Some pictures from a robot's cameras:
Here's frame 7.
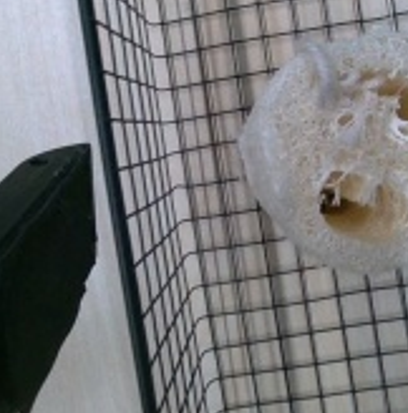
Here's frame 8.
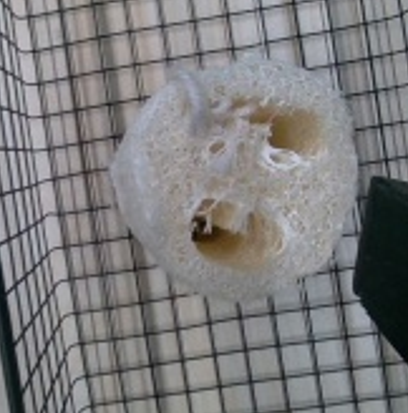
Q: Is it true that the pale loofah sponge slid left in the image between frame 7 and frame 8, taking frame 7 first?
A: Yes.
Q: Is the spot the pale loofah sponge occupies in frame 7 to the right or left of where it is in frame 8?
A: Right.
